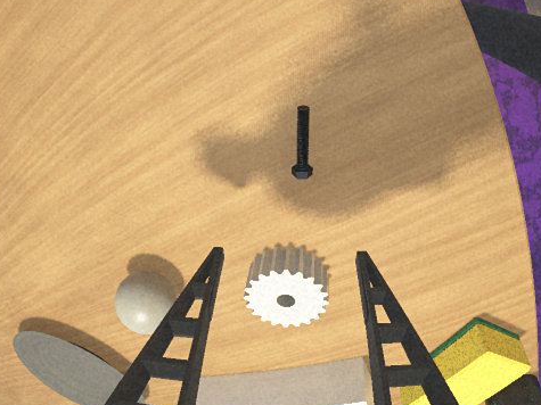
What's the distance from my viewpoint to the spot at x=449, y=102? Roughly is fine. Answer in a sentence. From the look of it, the spot at x=449, y=102 is 16 cm from the camera.
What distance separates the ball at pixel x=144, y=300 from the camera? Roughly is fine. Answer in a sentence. Along the camera's viewing axis, the ball at pixel x=144, y=300 is 22 cm out.
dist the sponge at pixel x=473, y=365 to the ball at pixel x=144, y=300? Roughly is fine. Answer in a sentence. The sponge at pixel x=473, y=365 and the ball at pixel x=144, y=300 sit about 23 cm from each other.
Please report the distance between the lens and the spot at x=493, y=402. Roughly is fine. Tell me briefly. The spot at x=493, y=402 is at a depth of 29 cm.
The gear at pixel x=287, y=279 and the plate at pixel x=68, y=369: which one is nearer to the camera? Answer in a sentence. In the comparison between the gear at pixel x=287, y=279 and the plate at pixel x=68, y=369, the closer to the camera is the gear.
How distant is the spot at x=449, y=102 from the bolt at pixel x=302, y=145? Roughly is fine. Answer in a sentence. The distance separating the bolt at pixel x=302, y=145 and the spot at x=449, y=102 is roughly 8 cm.
